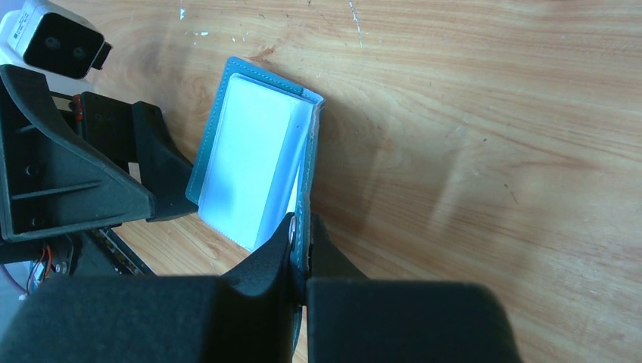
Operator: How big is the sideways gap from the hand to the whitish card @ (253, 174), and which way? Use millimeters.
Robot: Best guess: 32 millimeters to the left.
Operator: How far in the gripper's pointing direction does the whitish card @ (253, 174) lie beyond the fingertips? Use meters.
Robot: 0.045 meters along the approach axis.
